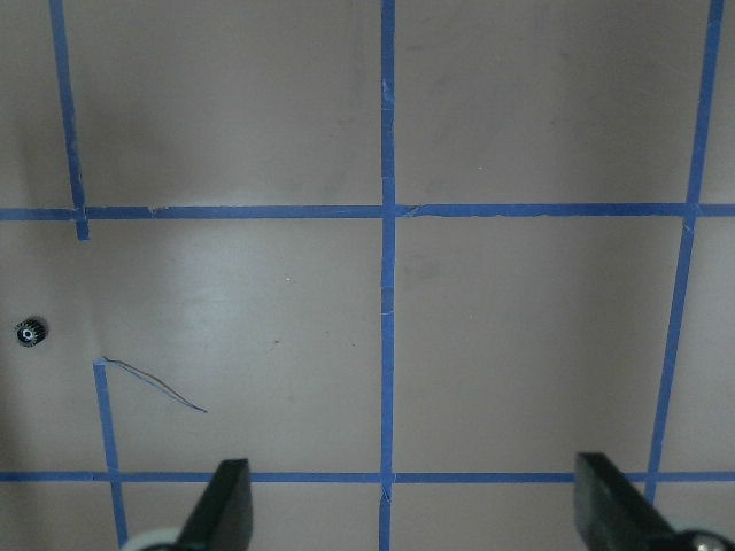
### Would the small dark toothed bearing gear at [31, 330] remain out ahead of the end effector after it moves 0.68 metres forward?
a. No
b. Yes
a

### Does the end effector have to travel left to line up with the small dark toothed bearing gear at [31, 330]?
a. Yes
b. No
a

